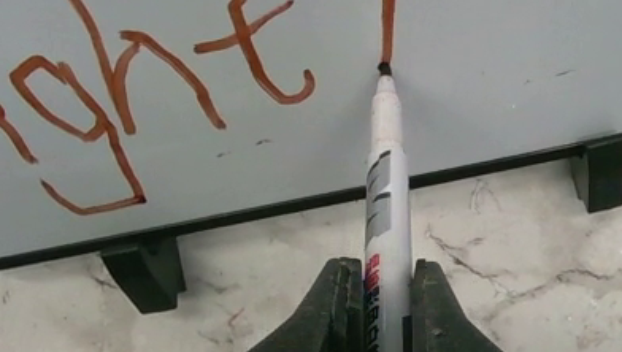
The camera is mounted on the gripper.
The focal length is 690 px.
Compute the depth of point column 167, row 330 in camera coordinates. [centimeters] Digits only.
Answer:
25.9
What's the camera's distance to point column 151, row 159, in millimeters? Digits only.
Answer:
215
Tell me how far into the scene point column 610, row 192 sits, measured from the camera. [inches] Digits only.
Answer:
8.6
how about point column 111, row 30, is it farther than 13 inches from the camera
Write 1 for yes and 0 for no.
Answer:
0
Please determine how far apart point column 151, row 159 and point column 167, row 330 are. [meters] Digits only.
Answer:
0.075
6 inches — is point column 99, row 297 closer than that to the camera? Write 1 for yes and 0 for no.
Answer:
0
